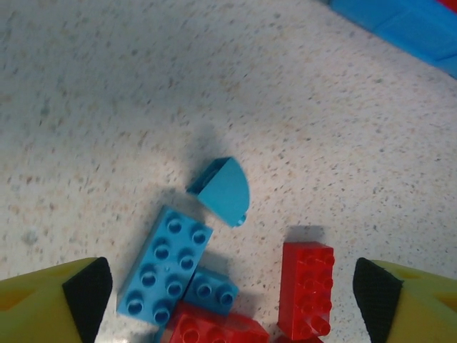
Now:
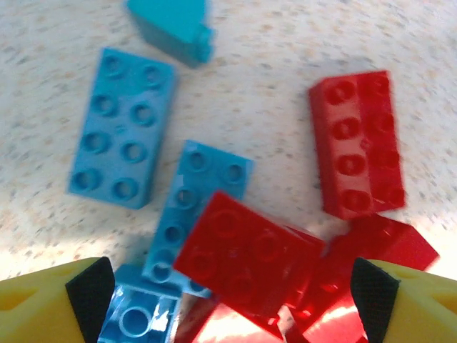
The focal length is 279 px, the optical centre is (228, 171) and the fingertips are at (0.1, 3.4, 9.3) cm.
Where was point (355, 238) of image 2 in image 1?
out of view
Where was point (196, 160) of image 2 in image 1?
[204, 292]
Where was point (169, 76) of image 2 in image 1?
[209, 235]
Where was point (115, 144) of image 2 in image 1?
[160, 278]
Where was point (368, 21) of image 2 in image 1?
[324, 203]
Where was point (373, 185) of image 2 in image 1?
[313, 320]
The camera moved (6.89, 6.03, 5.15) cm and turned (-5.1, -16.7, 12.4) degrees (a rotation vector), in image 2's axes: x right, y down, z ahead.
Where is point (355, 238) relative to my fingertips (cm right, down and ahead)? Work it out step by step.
Match in image 1: out of view, so can't triangulate
Depth by eye ≈ 12.9 cm
Right of the camera = (x - centre x) · depth / focal length = (355 - 228) · 12.9 / 279 = 5.9 cm
Down from the camera = (y - centre y) · depth / focal length = (238 - 171) · 12.9 / 279 = 3.1 cm
From the fingertips = (right, down, depth) - fingertips = (5.9, 3.1, 12.9) - (0.1, 3.4, 9.3) = (5.8, -0.3, 3.6) cm
Between the fingers? no
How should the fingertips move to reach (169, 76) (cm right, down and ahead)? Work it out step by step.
Match in image 1: (209, 235)
Lens distortion: small
Without the rotation = (209, 235) rotated by (5.1, 16.7, -12.4) degrees = (302, 205)
Disparity in x = 302 - 169 = 133 px
Pixels from centre = 302 - 228 = 74 px
Depth = (focal length · move right - pixels from centre · move ahead) / disparity = (279 · 6.89 - 74 · 5.15) / 133 = (1922.31 - 381.1) / 133 = 1541.21 / 133 = 11.6 cm
Right of the camera = (x - centre x) · depth / focal length = (169 - 228) · 11.6 / 279 = -2.5 cm
Down from the camera = (y - centre y) · depth / focal length = (76 - 171) · 11.6 / 279 = -3.9 cm
From the fingertips = (right, down, depth) - fingertips = (-2.5, -3.9, 11.6) - (0.1, 3.4, 9.3) = (-2.6, -7.3, 2.3) cm
Between the fingers? no
